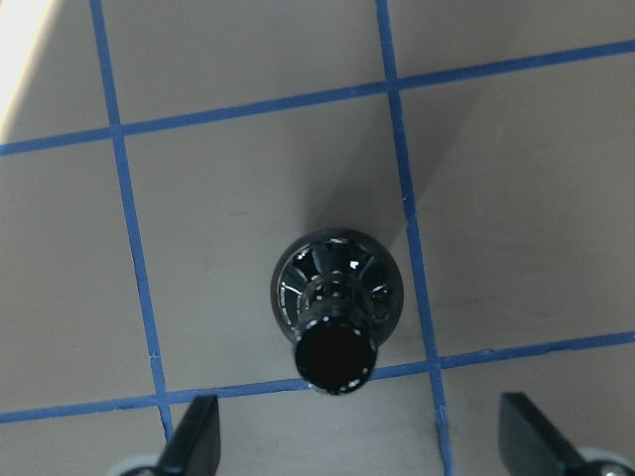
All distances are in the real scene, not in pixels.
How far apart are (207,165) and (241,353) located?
168 mm

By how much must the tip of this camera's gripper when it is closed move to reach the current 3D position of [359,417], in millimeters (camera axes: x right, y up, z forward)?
(21, -101, 244)

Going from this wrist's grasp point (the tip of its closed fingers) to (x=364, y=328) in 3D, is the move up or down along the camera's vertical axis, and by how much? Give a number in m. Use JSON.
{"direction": "up", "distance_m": 0.029}

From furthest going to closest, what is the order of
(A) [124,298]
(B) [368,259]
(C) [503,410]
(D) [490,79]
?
1. (A) [124,298]
2. (D) [490,79]
3. (B) [368,259]
4. (C) [503,410]

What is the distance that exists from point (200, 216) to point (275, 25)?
0.174m

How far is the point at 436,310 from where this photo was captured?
1.297 ft

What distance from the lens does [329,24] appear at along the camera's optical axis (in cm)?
38.4

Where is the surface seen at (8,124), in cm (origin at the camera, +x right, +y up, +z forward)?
(-27.6, 10.0, 40.2)

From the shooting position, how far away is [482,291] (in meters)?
0.392

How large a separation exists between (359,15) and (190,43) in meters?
0.145

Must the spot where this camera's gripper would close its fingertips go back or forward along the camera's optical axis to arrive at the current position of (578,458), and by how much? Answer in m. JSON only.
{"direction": "back", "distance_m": 0.048}

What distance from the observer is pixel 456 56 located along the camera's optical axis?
0.381 metres

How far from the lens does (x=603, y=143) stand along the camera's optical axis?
0.380m

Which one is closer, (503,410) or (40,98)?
(503,410)

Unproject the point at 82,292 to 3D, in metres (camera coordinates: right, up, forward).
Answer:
(-0.213, -0.049, 0.409)

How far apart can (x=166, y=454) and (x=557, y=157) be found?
0.377 meters

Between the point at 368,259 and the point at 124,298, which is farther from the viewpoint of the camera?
the point at 124,298

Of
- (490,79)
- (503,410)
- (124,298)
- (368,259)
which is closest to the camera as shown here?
(503,410)

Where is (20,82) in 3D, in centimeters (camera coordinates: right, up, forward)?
(-26.4, 13.5, 40.0)

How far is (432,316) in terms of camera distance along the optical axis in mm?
396

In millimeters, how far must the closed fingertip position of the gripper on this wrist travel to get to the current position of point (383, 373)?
251

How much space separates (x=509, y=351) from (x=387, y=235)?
0.476 ft

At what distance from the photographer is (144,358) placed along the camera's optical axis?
41.0cm

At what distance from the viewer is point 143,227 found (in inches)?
15.86

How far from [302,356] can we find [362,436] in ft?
0.968

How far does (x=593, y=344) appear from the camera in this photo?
39.1 cm

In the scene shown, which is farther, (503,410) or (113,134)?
(113,134)
